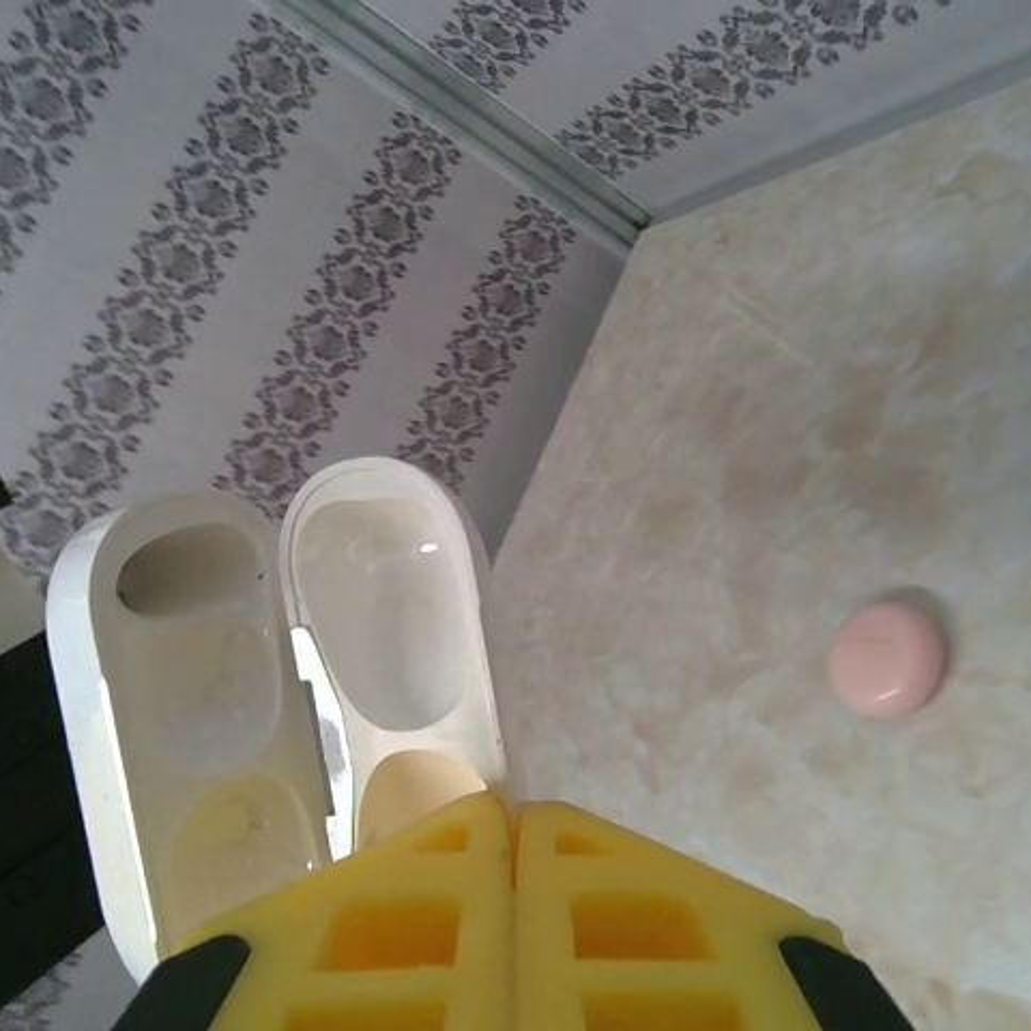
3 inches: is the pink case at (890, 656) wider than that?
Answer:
No.
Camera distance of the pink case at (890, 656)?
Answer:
13.5 inches.
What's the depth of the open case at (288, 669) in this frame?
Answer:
3.8 inches.
